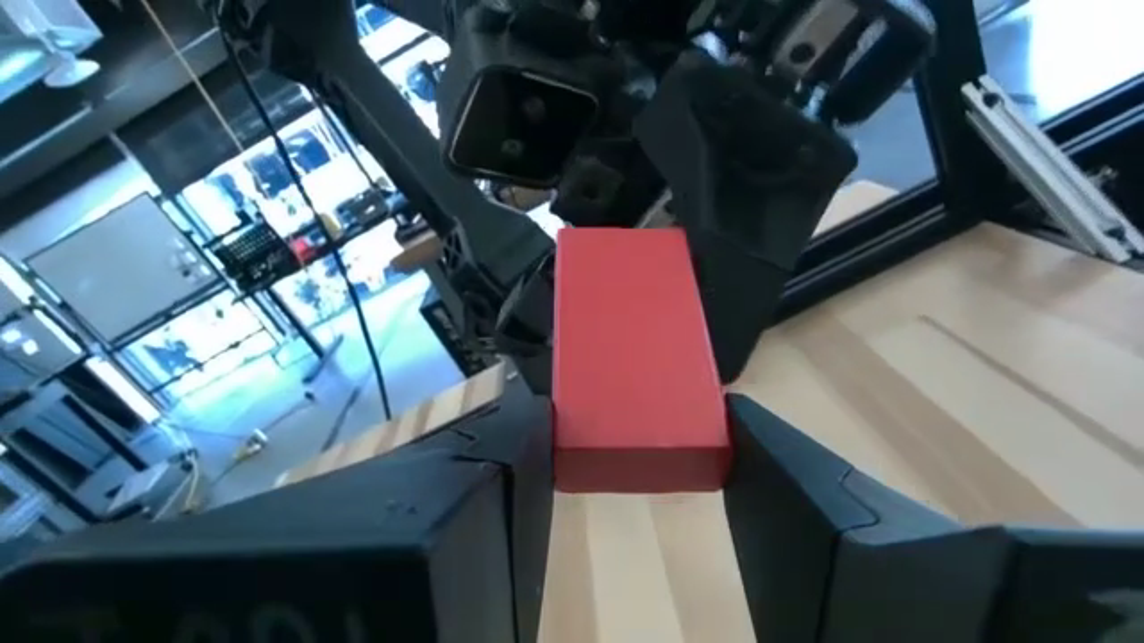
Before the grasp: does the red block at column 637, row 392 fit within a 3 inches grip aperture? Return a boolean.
true
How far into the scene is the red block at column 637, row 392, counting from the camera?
96 millimetres
